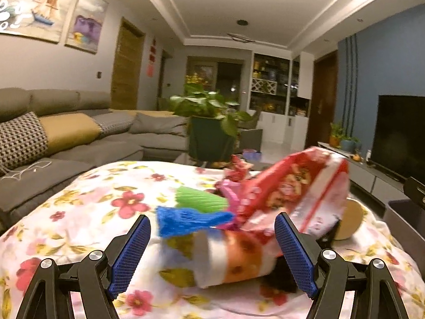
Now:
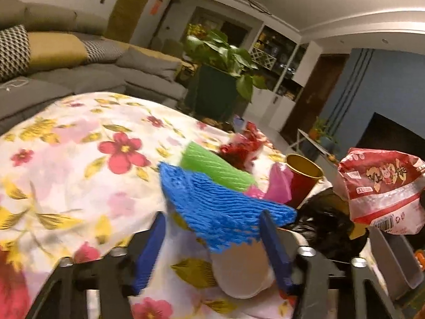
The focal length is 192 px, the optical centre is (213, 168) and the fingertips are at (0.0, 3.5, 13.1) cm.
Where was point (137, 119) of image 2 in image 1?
[141, 178]
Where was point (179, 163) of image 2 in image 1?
[175, 204]
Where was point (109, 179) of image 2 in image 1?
[119, 223]
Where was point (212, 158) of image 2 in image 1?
[199, 194]
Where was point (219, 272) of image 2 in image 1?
[195, 275]
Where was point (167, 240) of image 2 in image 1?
[158, 256]
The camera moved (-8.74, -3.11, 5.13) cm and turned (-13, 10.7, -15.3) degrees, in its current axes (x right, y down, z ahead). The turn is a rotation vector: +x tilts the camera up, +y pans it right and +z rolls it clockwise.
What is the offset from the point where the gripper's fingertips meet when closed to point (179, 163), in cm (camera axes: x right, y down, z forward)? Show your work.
Same point in image 1: (175, 204)
Lens distortion: small
Without the rotation = (175, 204) rotated by (13, -10.7, 15.3) degrees = (134, 144)
Disparity in x = 134 - 179 = -45 px
Pixels from centre = 134 - 213 = -79 px
Depth = (focal length * move right - pixels from centre * move ahead) / disparity = (192 * (-8.74) - (-79) * 5.13) / (-45) = (-1678.08 - (-405.27)) / (-45) = -1272.81 / (-45) = 28.3 cm
Right of the camera = (x - centre x) * depth / focal length = (179 - 213) * 28.3 / 192 = -5.0 cm
Down from the camera = (y - centre y) * depth / focal length = (163 - 168) * 28.3 / 192 = -0.7 cm
From the fingertips = (right, down, depth) - fingertips = (-5.0, -0.7, 28.3) - (0.0, 3.5, 13.1) = (-5.0, -4.2, 15.2) cm
If I closed now, would that point be between the fingertips? no
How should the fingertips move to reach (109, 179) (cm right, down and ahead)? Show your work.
Same point in image 1: (119, 223)
Lens distortion: too large to triangulate
Depth by eye ~ 17.8 cm
Right of the camera ~ -10.7 cm
Down from the camera ~ 1.2 cm
From the fingertips = (right, down, depth) - fingertips = (-10.7, 1.2, 17.8) - (0.0, 3.5, 13.1) = (-10.7, -2.3, 4.7) cm
If I closed now, would that point be between the fingertips? no
